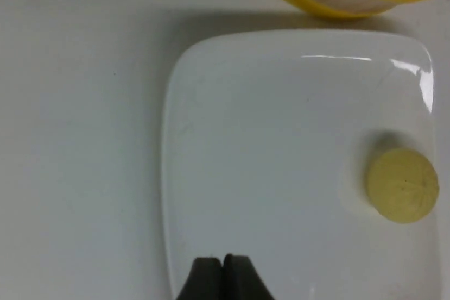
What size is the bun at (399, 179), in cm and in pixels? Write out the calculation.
True size ≈ 5.6 cm
Endpoints: (397, 147), (404, 223)
Size in the image = √((404 − 397)² + (223 − 147)²) = 76 px
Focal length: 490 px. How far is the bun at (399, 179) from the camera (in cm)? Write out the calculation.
Distance = focal length × true size ÷ size in the image = 490 × 5.6 ÷ 76 = 36.1 cm
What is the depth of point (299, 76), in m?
0.34
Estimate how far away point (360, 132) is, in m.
0.37
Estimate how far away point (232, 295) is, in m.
0.09
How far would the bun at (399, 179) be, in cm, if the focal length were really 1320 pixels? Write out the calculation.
Distance = focal length × true size ÷ size in the image = 1320 × 5.6 ÷ 76 = 97.3 cm
